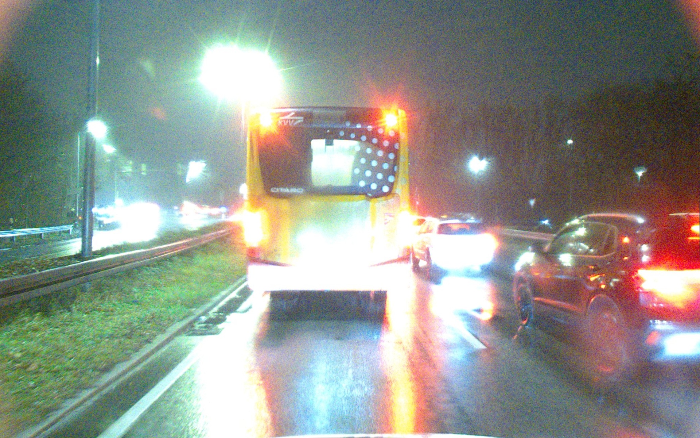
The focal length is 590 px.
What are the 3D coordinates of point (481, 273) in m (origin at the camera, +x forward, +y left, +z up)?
(15.40, -3.28, -1.46)

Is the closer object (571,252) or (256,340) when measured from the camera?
(571,252)

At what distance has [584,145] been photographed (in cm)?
4026

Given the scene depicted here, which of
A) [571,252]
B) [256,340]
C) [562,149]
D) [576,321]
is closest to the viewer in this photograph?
[576,321]

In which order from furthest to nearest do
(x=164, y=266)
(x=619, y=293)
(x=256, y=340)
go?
(x=164, y=266), (x=256, y=340), (x=619, y=293)

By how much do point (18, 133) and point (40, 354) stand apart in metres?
37.7

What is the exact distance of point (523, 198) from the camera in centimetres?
5558

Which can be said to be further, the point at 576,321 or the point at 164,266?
the point at 164,266

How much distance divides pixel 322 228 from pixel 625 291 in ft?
14.6

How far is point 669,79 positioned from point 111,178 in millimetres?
61986

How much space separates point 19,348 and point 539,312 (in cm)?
620

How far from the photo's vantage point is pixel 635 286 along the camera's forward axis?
5217mm

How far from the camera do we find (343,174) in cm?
876

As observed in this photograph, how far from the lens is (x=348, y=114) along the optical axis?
28.9ft

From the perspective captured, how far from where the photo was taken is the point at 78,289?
8.54 meters

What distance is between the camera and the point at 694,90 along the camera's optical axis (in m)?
37.1

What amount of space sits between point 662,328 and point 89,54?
8.66 meters

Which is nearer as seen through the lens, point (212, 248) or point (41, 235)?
point (212, 248)

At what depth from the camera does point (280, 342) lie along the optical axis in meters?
8.69

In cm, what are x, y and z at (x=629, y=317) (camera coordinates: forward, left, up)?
(553, -257, -92)

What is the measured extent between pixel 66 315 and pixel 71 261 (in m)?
0.98

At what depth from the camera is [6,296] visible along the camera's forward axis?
6.36 metres

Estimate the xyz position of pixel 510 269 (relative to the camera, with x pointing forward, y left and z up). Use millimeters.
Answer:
(16856, -4448, -1472)
